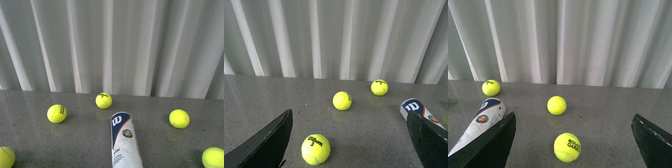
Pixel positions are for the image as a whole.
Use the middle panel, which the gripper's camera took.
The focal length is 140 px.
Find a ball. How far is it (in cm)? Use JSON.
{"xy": [315, 148], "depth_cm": 30.9}
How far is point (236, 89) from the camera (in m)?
0.594
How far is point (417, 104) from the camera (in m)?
0.413
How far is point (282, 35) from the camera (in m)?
0.592
